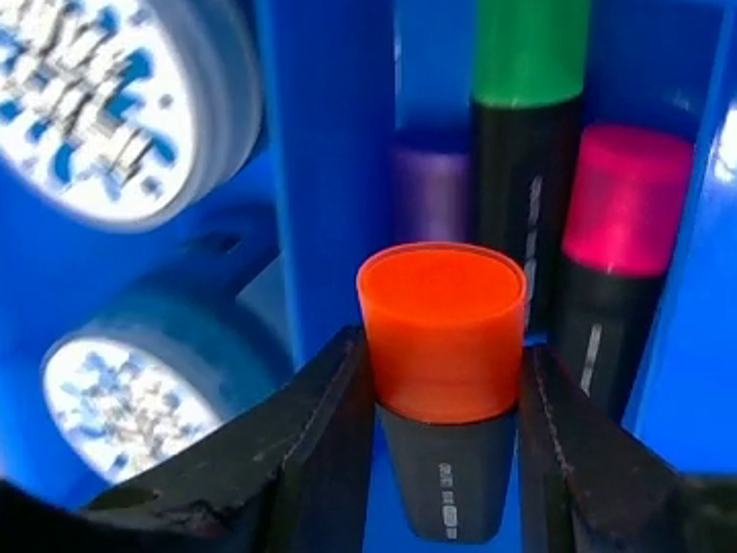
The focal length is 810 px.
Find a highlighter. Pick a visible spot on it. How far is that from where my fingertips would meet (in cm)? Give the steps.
Where the fingertips would meet: pixel (448, 355), depth ≈ 14.9 cm
Highlighter: pixel (443, 304), depth ≈ 12.9 cm
Ahead = object depth - fingertip depth = 12.9 - 14.9 = -2.0 cm
Right of the fingertips ≈ 0.0 cm
Down from the fingertips ≈ -1.0 cm
Distance = √(ahead² + right² + down²) = √((-2.0)² + 0.0² + (-1.0)²) = 2.2 cm
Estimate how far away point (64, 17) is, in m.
0.147
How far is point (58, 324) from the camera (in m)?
0.222
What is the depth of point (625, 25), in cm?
18.4
